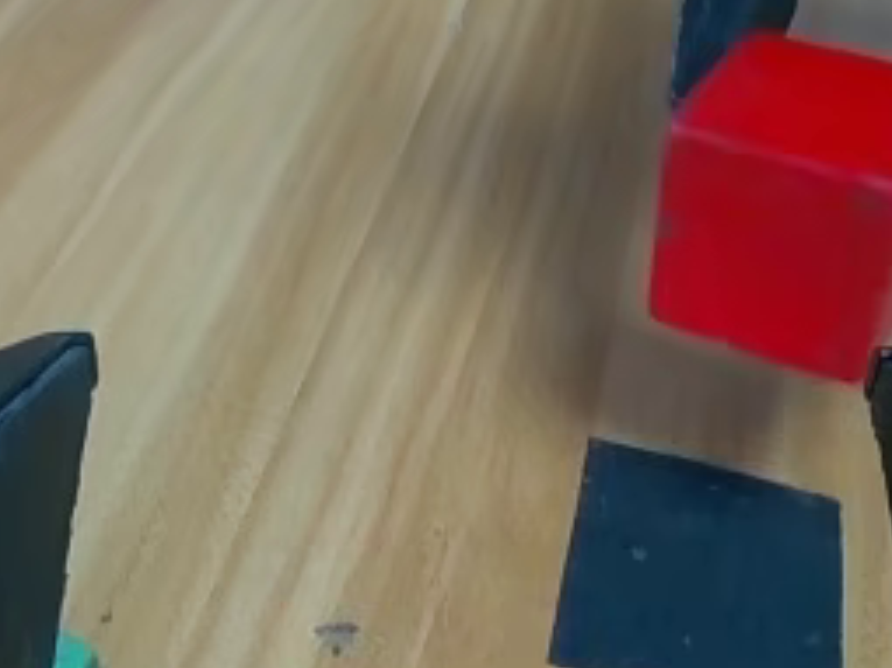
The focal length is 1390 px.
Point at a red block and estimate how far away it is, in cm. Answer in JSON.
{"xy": [806, 155], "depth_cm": 20.7}
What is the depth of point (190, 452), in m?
0.256
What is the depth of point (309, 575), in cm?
23.8
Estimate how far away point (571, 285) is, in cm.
30.4
